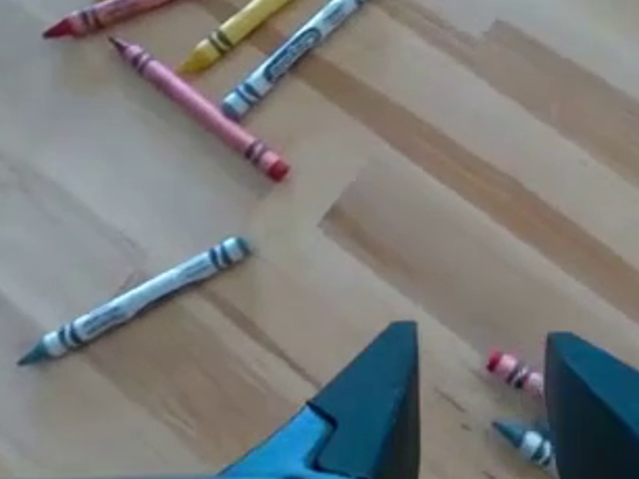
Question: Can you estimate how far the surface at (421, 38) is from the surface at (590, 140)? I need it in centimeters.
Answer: 8.0

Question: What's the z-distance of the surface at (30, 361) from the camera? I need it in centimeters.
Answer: 26.7

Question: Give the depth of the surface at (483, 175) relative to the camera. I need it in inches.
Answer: 10.1

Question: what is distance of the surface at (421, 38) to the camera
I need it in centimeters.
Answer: 27.2

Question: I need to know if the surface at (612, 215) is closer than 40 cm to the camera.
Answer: Yes.

